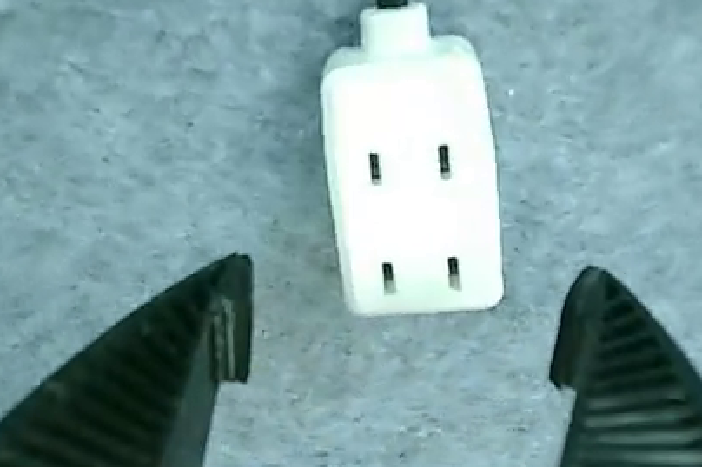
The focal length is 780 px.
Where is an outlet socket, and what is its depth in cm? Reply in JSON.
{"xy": [412, 138], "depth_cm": 13.8}
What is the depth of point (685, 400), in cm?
9.3
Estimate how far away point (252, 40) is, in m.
0.155
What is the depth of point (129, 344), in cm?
10.5
